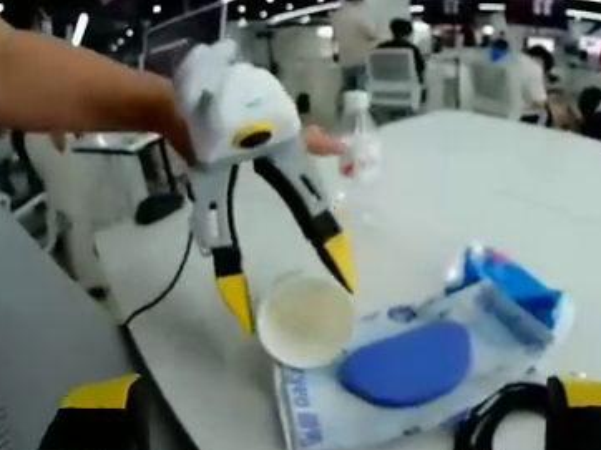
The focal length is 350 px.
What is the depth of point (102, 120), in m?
0.247
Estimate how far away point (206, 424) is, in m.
0.227
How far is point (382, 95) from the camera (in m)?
2.813
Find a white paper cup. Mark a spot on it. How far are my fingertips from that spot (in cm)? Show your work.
Where the fingertips would meet: at (370, 372), depth ≈ 12.8 cm
White paper cup: at (306, 319), depth ≈ 24.9 cm
Ahead = object depth - fingertip depth = 24.9 - 12.8 = 12.1 cm
Right of the fingertips ≈ -3.6 cm
Down from the fingertips ≈ 1.1 cm
Distance = sqrt(ahead^2 + right^2 + down^2) = sqrt(12.1^2 + (-3.6)^2 + 1.1^2) = 12.7 cm
